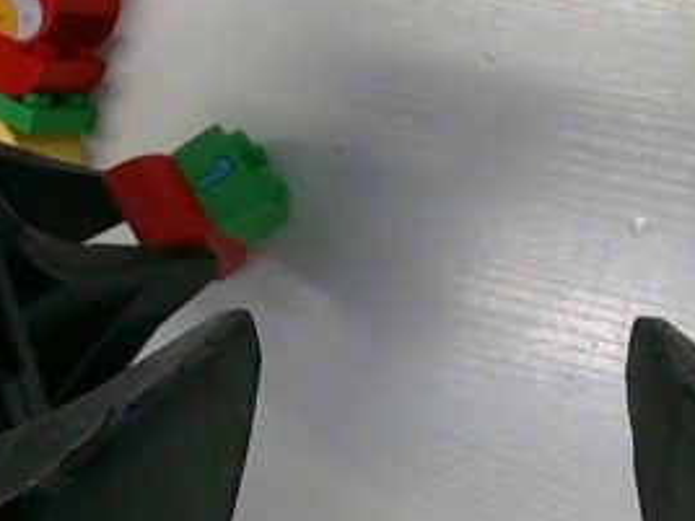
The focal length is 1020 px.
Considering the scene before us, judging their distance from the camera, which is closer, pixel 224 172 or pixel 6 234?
pixel 6 234

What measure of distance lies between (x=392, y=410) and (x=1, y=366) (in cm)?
13.9

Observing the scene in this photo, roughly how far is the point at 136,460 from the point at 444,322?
0.243 meters

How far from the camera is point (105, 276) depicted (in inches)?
11.43

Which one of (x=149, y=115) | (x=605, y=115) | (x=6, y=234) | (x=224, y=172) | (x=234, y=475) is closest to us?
(x=234, y=475)

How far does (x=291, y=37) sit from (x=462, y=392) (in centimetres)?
13.5

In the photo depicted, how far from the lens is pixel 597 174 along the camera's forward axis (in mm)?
304

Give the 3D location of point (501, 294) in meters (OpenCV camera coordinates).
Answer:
(0.050, 0.011, 0.327)

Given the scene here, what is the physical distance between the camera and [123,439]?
100 millimetres

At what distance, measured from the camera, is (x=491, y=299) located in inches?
12.97

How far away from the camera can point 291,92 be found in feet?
1.178

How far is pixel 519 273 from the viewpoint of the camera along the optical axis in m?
0.323

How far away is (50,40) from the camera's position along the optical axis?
1.252 ft

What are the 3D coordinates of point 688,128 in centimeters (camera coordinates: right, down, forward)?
(9.9, -3.8, 28.6)

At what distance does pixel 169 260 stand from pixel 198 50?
98 mm

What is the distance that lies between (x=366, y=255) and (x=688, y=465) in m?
0.254

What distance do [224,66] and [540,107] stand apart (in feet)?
0.405

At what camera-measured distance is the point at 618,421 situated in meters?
0.312

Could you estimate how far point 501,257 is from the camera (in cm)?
32.5

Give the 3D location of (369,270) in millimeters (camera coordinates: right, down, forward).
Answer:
(8, 3, 353)

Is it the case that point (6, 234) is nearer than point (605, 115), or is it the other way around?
point (6, 234)

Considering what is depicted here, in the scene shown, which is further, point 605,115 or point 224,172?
point 224,172

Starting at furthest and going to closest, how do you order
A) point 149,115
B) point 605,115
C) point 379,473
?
point 149,115 > point 379,473 > point 605,115
